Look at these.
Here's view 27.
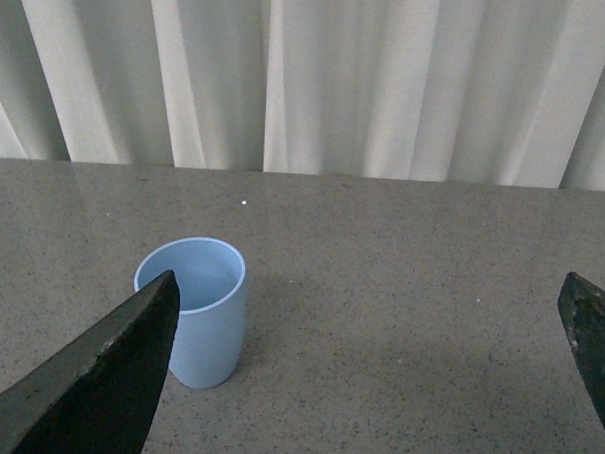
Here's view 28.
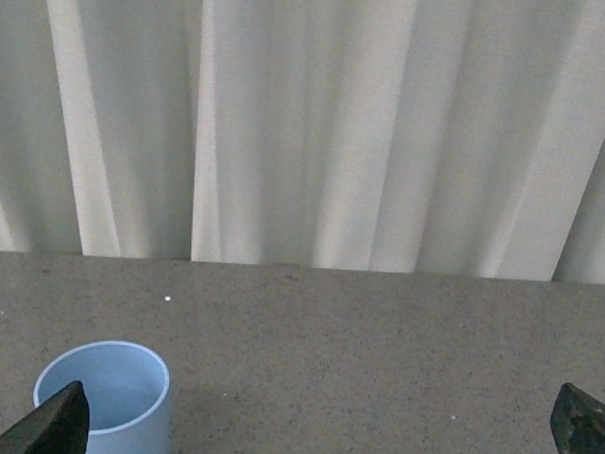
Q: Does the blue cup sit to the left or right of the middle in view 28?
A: left
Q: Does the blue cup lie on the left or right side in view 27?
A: left
